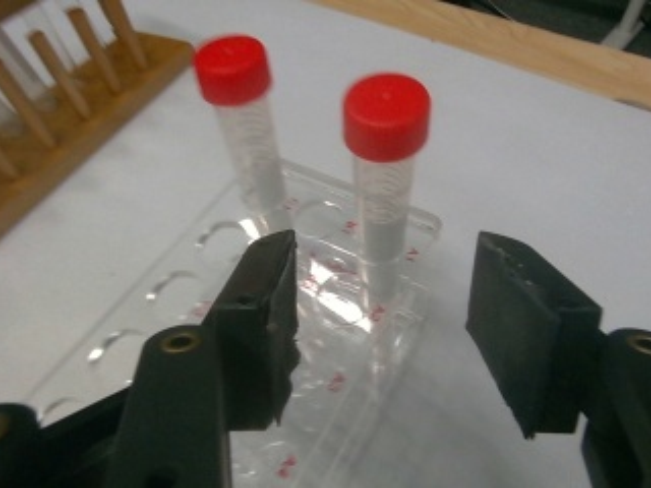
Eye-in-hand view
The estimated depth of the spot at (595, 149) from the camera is 26 cm.
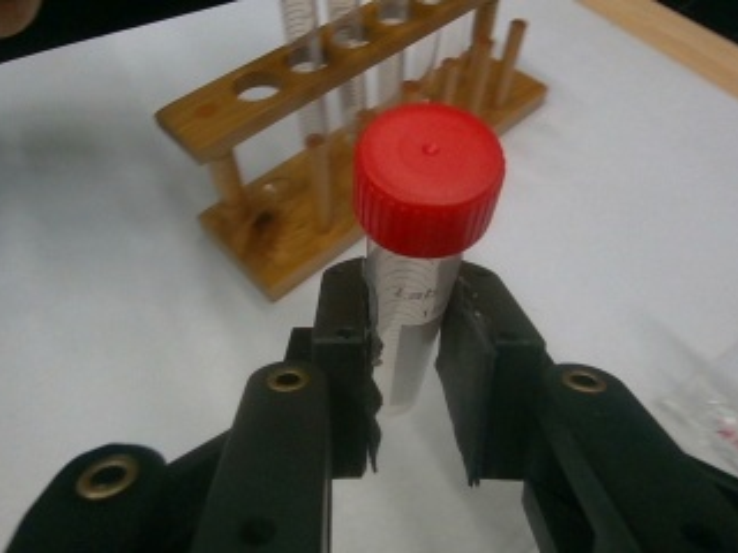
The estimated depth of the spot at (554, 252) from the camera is 28 cm.
